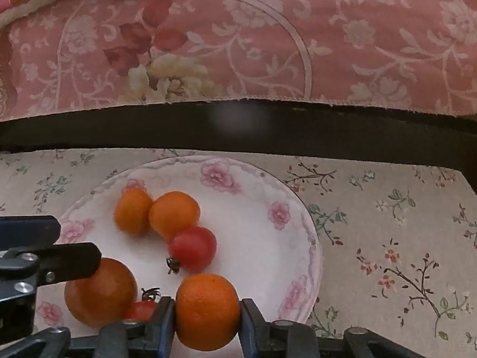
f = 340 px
Imagine the robot picked up the small red tomato at column 192, row 248 and placed it at the orange at column 207, row 304. Would it have moved the object closer to the camera or farther from the camera?
=> Closer.
Against the white floral plate at column 269, row 252, is the orange at column 207, row 304 nearer to or farther from the camera? Reply closer or farther.
=> Closer.
To put the white floral plate at column 269, row 252 where the small red tomato at column 192, row 248 is, should it go right or left in the photo?
=> Left.
Is the orange at column 207, row 304 narrow enough to grasp if the fingers open to 1 cm? True or false?
=> False.
On the screen, to get to the small red tomato at column 192, row 248, which vertical direction does the orange at column 207, row 304 need to take?
=> Up.
